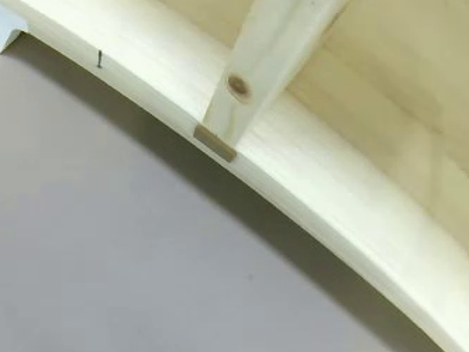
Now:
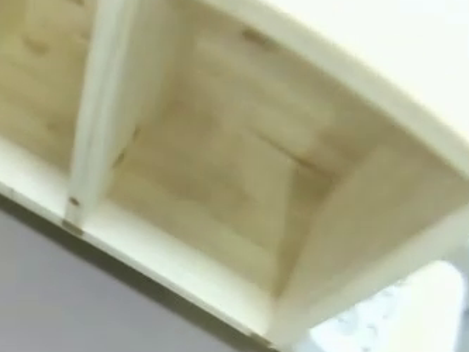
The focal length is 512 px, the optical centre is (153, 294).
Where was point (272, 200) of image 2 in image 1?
out of view
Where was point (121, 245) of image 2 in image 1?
[309, 192]
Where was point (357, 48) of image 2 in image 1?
out of view
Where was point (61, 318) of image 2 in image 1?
[164, 305]
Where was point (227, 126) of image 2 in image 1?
out of view
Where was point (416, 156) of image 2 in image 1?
out of view
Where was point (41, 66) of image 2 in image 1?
out of view
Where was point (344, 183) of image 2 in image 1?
out of view
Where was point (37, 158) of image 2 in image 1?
[156, 5]
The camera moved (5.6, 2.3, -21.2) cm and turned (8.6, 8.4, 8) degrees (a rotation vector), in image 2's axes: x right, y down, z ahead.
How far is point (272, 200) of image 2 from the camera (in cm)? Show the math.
In image 1: out of view, so can't triangulate
Depth by eye ~ 47.5 cm
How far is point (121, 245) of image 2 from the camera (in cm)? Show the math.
In image 1: (309, 192)
Lens distortion: too large to triangulate
Depth by eye ~ 42.7 cm
